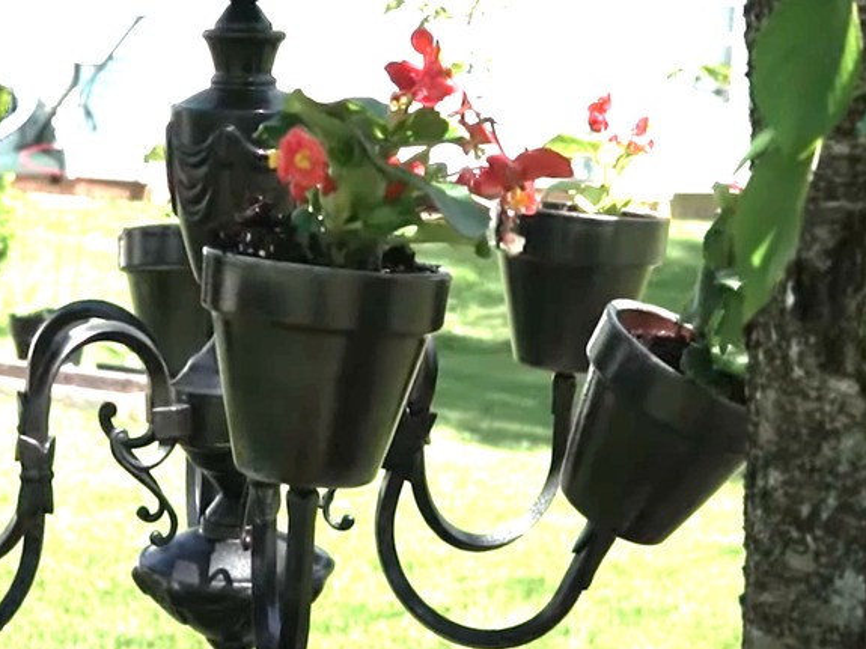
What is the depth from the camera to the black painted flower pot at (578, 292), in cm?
179.2
